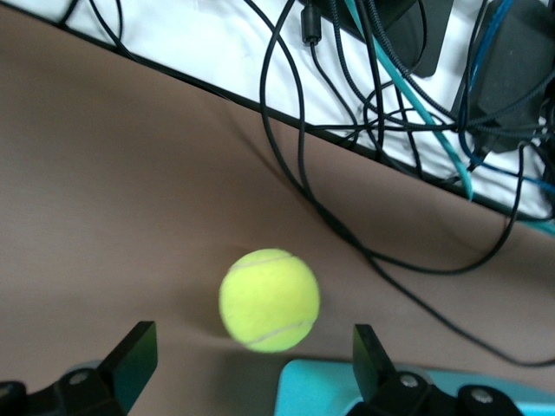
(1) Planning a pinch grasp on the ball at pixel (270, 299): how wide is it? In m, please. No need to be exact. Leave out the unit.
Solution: 0.06
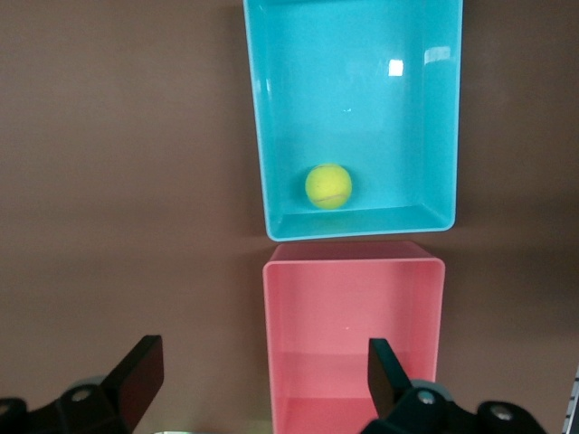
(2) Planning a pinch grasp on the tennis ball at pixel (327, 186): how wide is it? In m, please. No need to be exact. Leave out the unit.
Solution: 0.06
